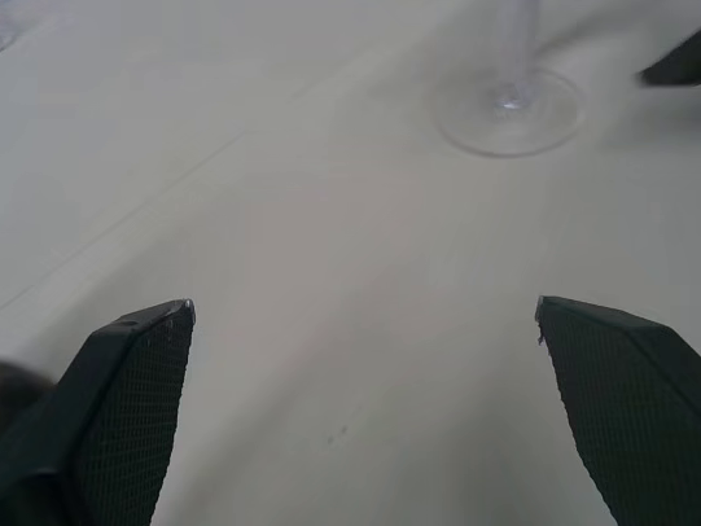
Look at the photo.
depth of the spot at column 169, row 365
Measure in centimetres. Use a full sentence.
From where the picture was taken, the spot at column 169, row 365 is about 8.8 cm away.
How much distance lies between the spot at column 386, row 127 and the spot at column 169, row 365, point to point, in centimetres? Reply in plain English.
Straight-line distance, the spot at column 386, row 127 to the spot at column 169, row 365: 20.5 cm.
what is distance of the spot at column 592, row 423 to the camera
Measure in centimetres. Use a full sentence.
The spot at column 592, row 423 appears at a camera distance of 8.4 cm.
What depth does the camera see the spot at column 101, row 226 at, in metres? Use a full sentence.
From the viewpoint of this photo, the spot at column 101, row 226 is 0.254 m away.
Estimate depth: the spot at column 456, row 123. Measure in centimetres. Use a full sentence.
Seen from the camera, the spot at column 456, row 123 lies at a depth of 25.9 cm.
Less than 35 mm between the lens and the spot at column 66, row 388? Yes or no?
no
